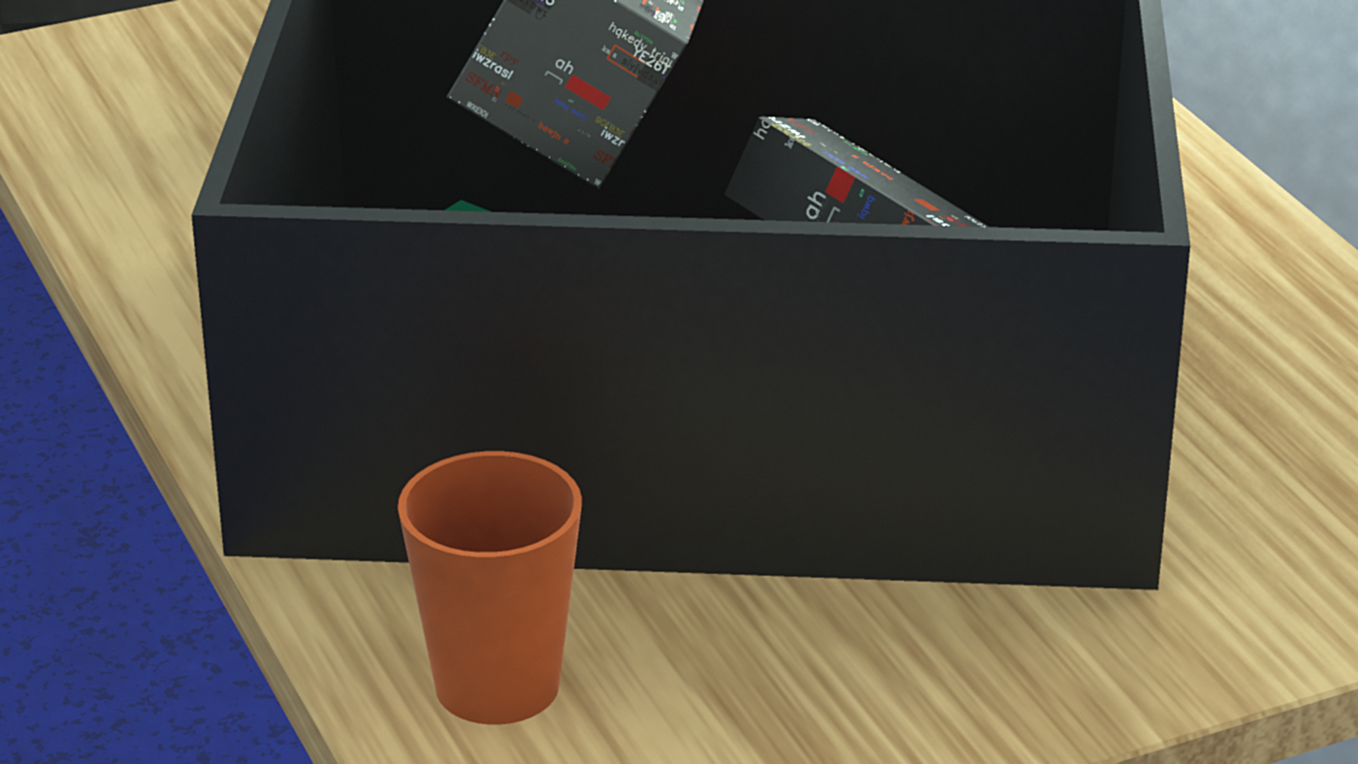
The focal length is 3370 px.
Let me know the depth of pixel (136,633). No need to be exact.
2.8 m
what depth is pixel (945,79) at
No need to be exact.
1.6 m
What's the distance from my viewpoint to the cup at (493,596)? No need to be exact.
1.3 m
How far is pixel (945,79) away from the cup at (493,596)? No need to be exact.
0.4 m
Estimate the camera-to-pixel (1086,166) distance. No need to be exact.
1.6 m
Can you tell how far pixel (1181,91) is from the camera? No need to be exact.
2.0 m
